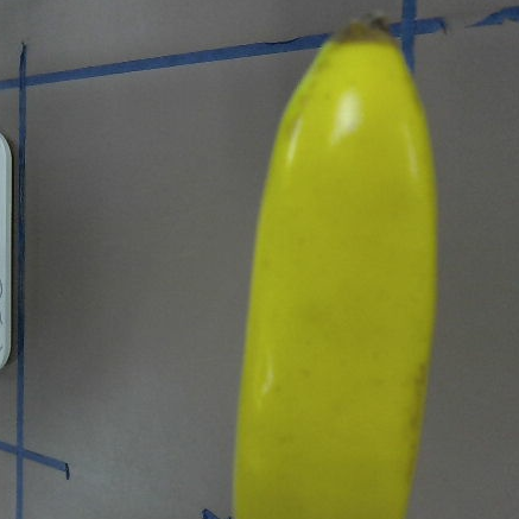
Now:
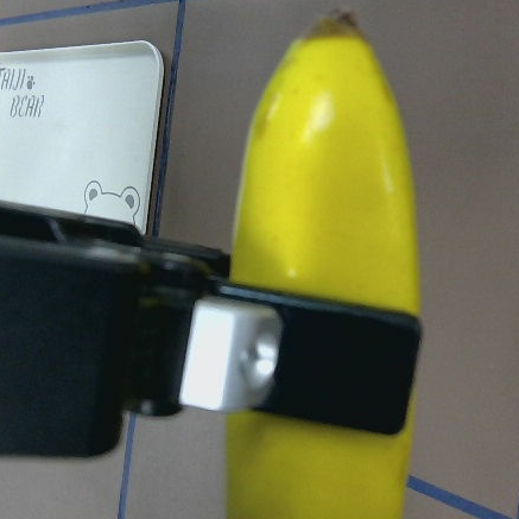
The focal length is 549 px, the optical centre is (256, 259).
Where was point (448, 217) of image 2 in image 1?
hidden
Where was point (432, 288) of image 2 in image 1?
hidden
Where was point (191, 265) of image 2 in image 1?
moved
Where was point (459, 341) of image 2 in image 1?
hidden
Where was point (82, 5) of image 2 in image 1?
out of view
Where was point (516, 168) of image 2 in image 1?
hidden
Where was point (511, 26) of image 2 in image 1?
hidden
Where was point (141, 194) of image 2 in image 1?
[3, 279]
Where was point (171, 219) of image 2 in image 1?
[35, 303]
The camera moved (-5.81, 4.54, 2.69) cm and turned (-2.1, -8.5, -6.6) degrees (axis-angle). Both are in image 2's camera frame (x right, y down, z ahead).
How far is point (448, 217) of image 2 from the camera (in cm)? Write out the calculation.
Match in image 1: hidden, so can't triangulate
Depth by eye: about 40.5 cm
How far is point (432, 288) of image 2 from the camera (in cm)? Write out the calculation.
Match in image 1: hidden, so can't triangulate
Depth by eye: about 41.2 cm
